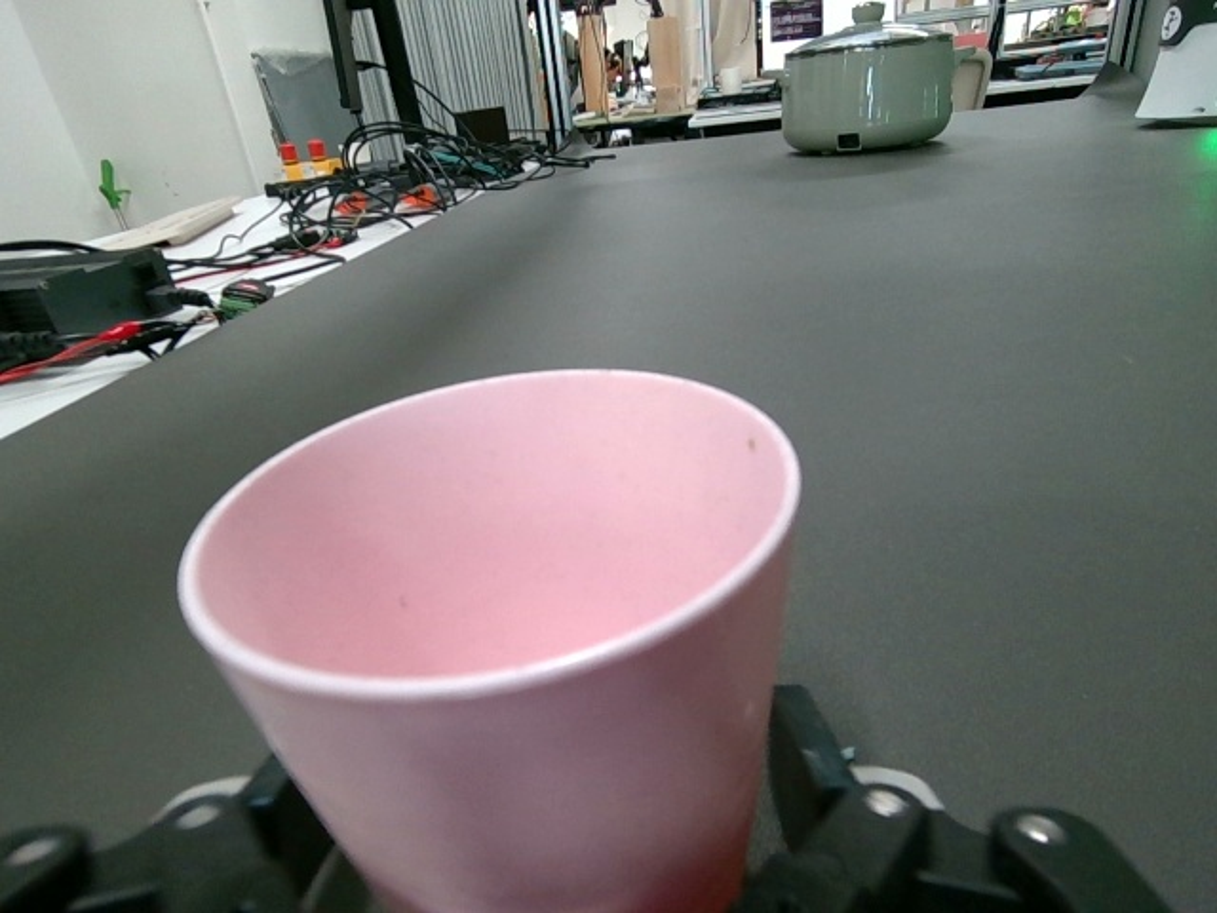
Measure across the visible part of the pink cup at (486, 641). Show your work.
True span ≈ 7.9 cm
Edge pixels: (202, 641), (778, 641)
Span in the image = 778 − 202 = 576 px
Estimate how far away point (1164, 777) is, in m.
0.134
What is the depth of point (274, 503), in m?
0.134
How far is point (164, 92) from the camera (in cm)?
234.2
